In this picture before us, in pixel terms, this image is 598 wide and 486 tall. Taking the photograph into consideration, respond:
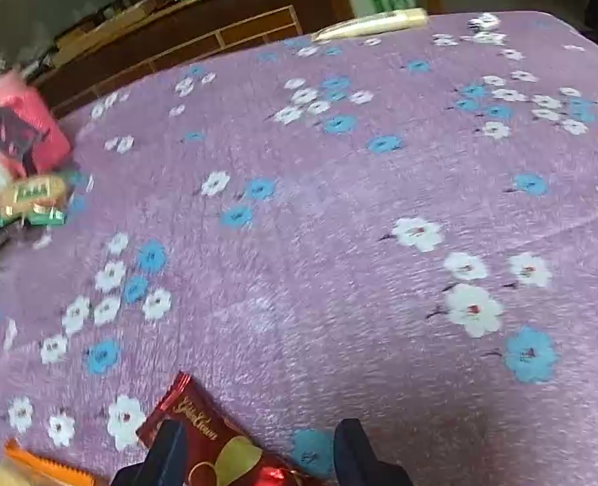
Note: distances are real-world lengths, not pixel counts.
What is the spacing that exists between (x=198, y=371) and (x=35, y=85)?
4.304 ft

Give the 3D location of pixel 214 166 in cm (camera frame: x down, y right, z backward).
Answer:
(-5.9, -6.2, -30.4)

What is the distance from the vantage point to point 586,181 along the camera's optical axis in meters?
0.19

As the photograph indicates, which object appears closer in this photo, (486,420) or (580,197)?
(486,420)

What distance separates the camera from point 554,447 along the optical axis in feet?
0.35

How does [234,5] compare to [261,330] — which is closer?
[261,330]

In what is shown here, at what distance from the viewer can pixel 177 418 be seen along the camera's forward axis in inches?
5.71

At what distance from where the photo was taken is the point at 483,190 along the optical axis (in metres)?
0.21

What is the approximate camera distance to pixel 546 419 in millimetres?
114

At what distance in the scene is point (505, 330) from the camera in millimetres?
144

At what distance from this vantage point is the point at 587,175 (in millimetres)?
191

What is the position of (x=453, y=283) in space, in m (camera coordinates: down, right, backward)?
(0.015, 0.067, -0.168)

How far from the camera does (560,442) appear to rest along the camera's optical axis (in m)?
0.11

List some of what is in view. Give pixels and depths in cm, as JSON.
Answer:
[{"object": "red candy bar", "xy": [243, 473], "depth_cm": 11.9}]

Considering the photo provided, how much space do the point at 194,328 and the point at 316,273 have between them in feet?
0.21

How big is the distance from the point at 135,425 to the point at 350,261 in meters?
0.12

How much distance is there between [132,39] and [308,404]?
1.15m

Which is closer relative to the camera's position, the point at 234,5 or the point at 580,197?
the point at 580,197
